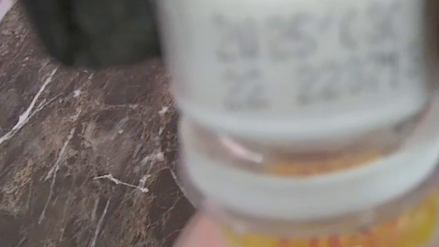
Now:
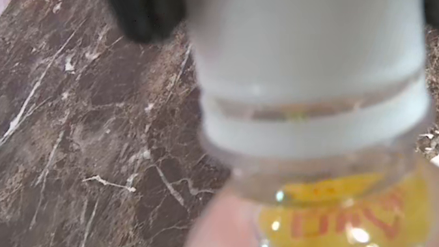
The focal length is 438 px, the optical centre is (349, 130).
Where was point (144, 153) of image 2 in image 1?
[158, 155]
